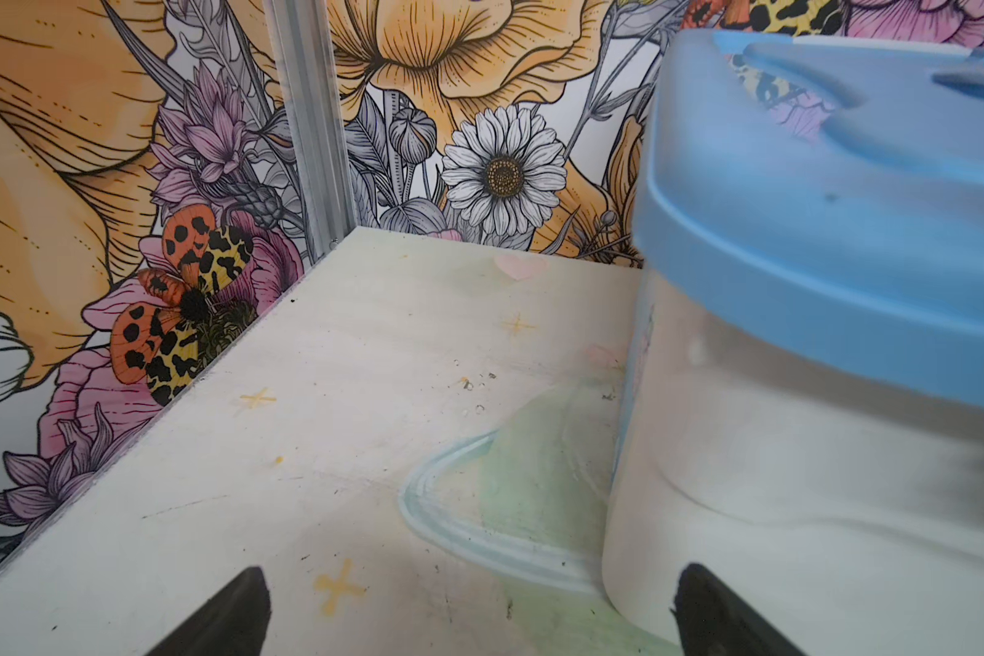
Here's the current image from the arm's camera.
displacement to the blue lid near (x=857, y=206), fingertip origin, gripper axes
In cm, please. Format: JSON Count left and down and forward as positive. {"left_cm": -5.1, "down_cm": -8.0, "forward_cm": -0.4}
